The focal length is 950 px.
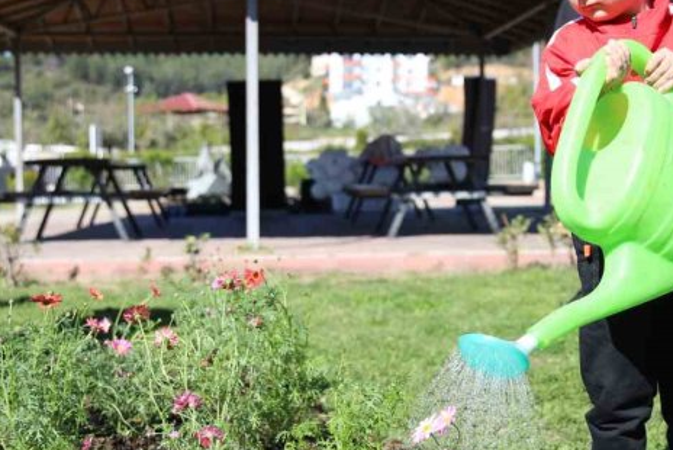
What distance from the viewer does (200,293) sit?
2.79 m

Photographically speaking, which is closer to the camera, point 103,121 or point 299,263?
point 299,263

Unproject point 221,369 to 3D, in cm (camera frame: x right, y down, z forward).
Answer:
(-30, 38, 246)

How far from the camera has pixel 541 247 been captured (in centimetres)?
759

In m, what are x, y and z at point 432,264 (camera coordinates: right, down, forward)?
(0.75, 0.31, 7.35)

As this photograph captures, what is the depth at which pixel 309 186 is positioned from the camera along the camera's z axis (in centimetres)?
1466

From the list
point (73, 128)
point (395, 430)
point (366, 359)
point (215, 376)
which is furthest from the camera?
point (73, 128)

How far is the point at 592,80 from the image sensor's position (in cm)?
158

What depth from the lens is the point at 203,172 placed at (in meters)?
18.1

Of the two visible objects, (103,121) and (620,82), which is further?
(103,121)

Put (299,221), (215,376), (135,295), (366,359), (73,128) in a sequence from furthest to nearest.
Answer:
(73,128) > (299,221) > (135,295) > (366,359) > (215,376)

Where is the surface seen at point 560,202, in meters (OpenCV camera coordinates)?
(0.38, -0.04, 1.60)

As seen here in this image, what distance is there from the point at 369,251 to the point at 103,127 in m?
69.2

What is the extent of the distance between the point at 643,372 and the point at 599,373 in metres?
0.09

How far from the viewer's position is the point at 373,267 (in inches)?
286

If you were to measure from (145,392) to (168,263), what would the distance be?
4607mm

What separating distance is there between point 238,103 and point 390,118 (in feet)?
196

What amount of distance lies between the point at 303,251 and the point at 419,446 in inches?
208

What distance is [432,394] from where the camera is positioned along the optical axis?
2.00 meters

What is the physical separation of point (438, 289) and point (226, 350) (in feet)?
13.0

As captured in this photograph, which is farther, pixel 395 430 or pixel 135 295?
pixel 135 295

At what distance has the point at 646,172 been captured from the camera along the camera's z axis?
1.59 meters

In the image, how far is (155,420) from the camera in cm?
263
